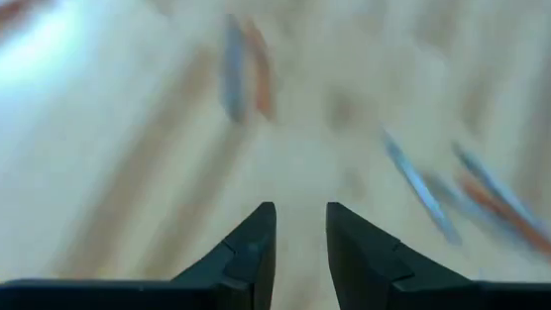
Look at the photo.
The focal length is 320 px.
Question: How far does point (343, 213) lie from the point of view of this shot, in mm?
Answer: Point (343, 213) sits about 93 mm away.

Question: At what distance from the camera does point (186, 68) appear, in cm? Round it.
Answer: Its depth is about 29 cm.

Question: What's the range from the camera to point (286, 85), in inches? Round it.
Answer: Looks like 11 in.

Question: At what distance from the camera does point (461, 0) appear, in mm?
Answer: Looks like 322 mm.

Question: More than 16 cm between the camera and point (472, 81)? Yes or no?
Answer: yes

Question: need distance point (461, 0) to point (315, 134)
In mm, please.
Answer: Around 210 mm, point to point.

